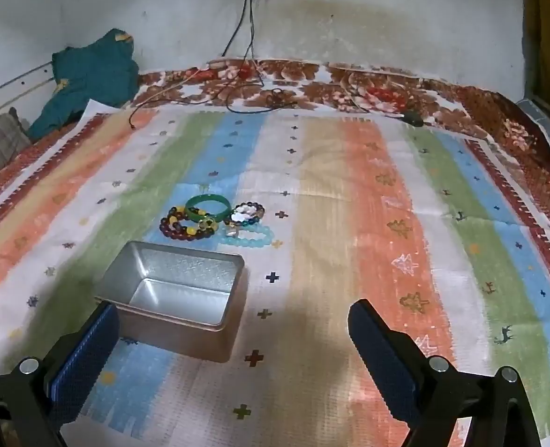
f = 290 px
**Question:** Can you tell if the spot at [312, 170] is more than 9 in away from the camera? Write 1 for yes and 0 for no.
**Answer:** 1

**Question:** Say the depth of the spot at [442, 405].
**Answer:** ~54 mm

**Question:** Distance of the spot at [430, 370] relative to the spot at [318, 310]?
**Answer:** ~261 mm

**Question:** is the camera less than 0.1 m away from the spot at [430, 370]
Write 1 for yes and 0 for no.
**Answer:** 1

